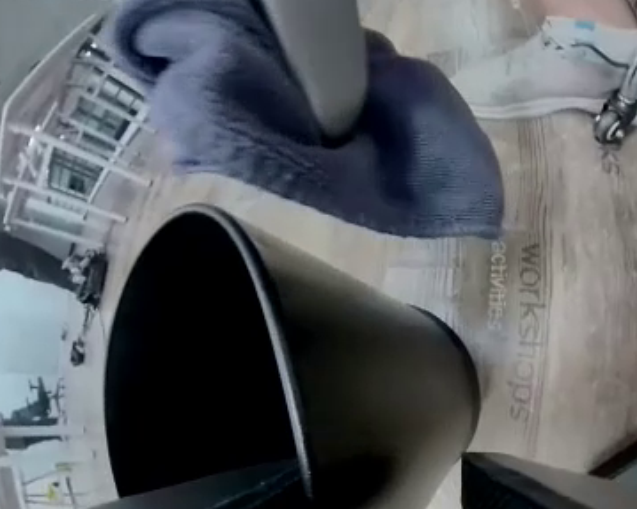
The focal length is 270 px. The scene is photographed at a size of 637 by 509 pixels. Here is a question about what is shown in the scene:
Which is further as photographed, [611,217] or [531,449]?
[611,217]

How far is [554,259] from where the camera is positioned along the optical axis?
8.30 inches

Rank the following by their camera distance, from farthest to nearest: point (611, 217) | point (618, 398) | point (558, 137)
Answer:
point (558, 137) > point (611, 217) > point (618, 398)

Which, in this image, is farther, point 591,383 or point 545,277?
point 545,277

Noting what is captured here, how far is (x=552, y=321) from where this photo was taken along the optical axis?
0.627 feet

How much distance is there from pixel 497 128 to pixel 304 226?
1.077ft

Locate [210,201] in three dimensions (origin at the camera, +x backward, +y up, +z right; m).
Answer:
(-0.764, 0.148, -0.293)

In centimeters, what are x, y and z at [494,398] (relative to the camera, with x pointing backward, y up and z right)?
(-20.1, -14.1, 17.2)

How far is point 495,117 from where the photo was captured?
1.025 feet

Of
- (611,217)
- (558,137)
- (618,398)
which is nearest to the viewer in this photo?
(618,398)

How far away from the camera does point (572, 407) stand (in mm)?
148

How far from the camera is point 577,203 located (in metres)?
0.212

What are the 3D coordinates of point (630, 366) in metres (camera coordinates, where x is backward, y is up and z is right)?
(-0.123, -0.087, 0.284)

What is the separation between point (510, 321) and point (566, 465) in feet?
0.538

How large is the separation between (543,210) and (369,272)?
22.7 centimetres

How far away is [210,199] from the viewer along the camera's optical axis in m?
0.769

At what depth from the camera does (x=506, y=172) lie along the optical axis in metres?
0.280

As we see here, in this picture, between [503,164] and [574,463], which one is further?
[503,164]

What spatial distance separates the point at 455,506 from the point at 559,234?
325mm

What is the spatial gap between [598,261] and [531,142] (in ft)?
0.580

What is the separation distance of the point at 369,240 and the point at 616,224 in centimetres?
30.5

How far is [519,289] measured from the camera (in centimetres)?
22.5

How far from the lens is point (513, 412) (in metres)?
0.183
